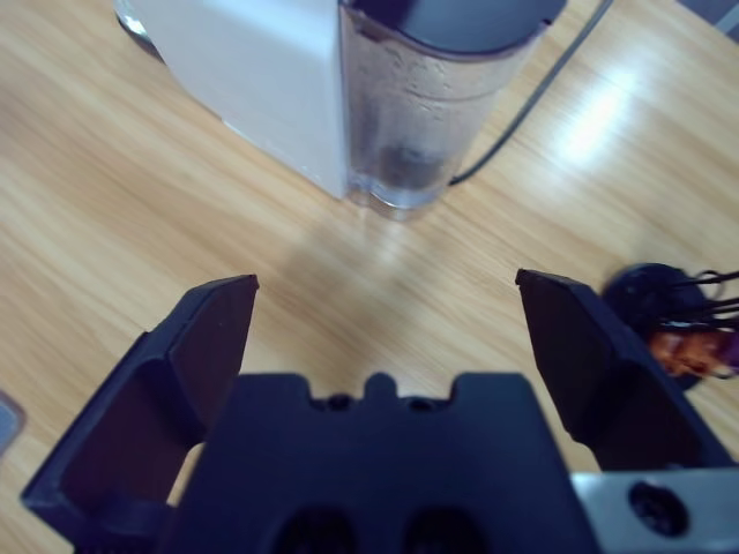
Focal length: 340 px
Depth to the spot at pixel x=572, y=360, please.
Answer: Roughly 8.9 cm from the viewpoint.
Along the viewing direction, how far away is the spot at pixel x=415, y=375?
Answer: About 27.0 cm from the camera.
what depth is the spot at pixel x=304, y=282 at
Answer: That's 27.7 cm.
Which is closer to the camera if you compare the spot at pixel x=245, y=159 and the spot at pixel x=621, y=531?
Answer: The spot at pixel x=621, y=531 is nearer.
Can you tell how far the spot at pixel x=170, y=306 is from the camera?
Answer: Depth: 26.5 cm.
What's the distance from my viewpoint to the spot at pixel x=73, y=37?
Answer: Around 30.3 cm.
